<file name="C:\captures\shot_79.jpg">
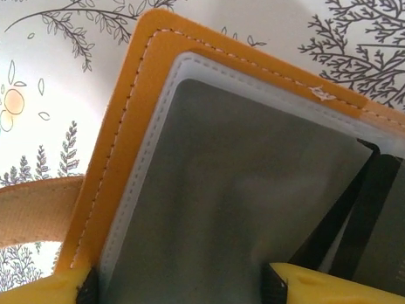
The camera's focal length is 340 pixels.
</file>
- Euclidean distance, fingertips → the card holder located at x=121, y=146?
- 1.7 inches.
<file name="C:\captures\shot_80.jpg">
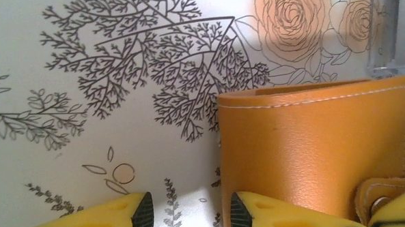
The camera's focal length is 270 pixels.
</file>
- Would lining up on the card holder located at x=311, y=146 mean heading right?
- Yes.
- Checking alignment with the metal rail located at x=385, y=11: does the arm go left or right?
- Right.
